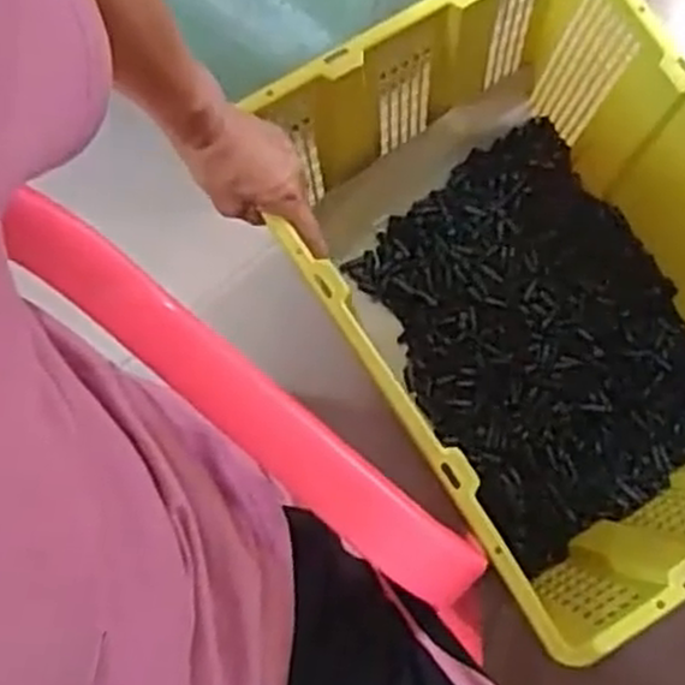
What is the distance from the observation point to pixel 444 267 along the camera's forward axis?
0.876 meters

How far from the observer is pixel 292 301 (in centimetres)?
94.2

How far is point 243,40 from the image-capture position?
0.824m

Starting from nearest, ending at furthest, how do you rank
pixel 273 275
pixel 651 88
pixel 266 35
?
1. pixel 651 88
2. pixel 266 35
3. pixel 273 275

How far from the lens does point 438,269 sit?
876 millimetres

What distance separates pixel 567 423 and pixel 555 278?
0.138 metres

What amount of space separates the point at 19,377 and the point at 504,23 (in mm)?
651

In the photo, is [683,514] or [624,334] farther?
[624,334]

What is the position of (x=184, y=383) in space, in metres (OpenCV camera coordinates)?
(-0.074, 0.019, 0.440)

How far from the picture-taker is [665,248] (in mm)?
862

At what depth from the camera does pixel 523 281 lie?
86.0 centimetres

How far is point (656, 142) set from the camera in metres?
0.769

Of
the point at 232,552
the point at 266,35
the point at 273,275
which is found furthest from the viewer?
the point at 273,275

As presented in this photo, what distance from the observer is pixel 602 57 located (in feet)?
2.548

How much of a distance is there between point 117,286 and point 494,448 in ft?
1.619

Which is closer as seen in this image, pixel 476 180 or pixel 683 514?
pixel 683 514

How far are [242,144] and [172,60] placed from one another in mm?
114

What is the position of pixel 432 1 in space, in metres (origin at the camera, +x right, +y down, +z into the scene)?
(0.070, -0.267, 0.708)

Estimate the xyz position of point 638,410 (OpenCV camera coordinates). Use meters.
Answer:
(0.277, 0.063, 0.842)

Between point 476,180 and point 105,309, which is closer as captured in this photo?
point 105,309

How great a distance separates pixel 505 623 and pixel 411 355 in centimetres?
28.4

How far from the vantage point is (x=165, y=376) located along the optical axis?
439 millimetres

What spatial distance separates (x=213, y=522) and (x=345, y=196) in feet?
1.513
